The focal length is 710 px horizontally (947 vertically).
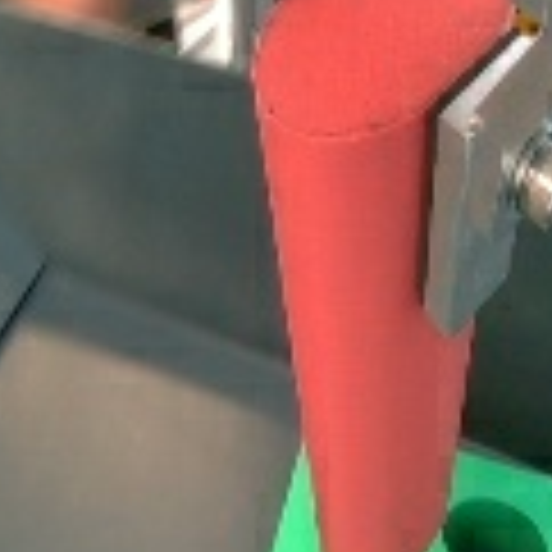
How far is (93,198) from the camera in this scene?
50.9 centimetres

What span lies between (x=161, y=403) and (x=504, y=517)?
0.763 ft

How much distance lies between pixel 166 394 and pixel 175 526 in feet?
0.249

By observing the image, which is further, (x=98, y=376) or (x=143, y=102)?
(x=98, y=376)

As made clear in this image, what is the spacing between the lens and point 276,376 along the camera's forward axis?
491 mm

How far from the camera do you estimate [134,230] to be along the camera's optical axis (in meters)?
0.504

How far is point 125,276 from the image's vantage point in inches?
20.72

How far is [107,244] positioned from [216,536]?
0.593 ft

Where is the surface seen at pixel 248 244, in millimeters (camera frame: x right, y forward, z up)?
(-17, 467, 15)

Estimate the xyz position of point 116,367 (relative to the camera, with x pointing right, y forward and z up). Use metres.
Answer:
(-0.110, 0.507, -0.048)

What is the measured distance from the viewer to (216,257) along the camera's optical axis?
0.481m

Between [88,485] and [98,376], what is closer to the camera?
[88,485]

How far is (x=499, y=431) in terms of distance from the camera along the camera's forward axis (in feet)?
1.447

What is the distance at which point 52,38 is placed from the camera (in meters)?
0.462

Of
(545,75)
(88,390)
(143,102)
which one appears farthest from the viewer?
(88,390)

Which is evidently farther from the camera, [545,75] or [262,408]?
[262,408]

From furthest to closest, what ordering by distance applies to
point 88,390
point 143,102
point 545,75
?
point 88,390, point 143,102, point 545,75

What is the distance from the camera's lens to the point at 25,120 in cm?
50.5

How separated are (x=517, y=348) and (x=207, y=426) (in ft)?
0.669

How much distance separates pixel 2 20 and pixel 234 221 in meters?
0.172

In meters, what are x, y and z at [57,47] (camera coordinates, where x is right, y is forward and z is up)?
(-0.134, 0.464, 0.105)

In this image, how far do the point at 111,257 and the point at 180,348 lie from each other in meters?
0.070

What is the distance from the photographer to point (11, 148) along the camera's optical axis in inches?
20.57
